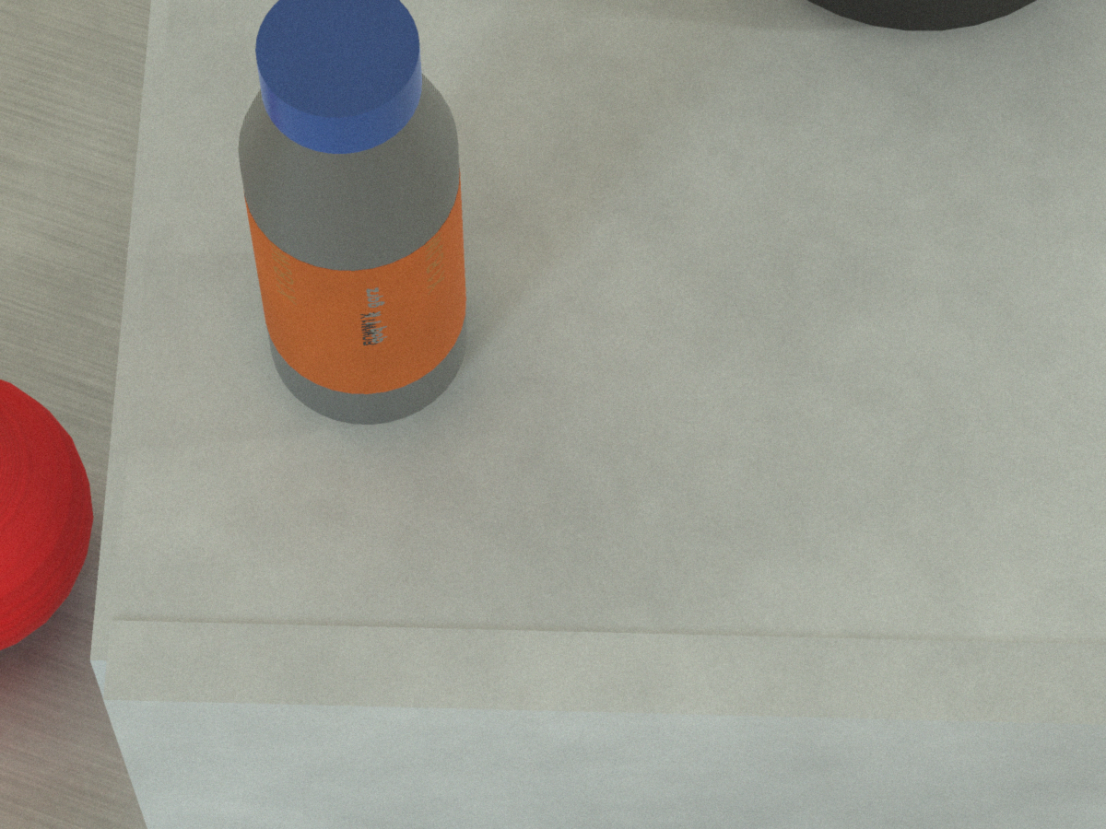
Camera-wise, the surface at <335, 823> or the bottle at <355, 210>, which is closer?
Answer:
the bottle at <355, 210>
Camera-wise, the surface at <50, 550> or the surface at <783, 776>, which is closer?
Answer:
the surface at <783, 776>
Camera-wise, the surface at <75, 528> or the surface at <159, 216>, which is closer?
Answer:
the surface at <159, 216>
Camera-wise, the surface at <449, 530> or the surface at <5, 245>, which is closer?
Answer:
the surface at <449, 530>
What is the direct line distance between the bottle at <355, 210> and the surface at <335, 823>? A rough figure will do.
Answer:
18 centimeters
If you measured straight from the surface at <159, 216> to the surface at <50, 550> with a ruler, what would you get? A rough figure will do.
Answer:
18 centimeters
